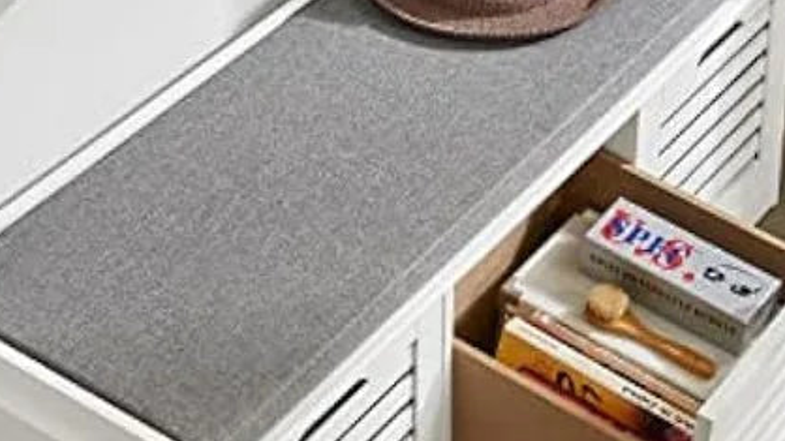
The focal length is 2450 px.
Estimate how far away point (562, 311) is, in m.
2.168
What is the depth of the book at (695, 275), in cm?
217.0
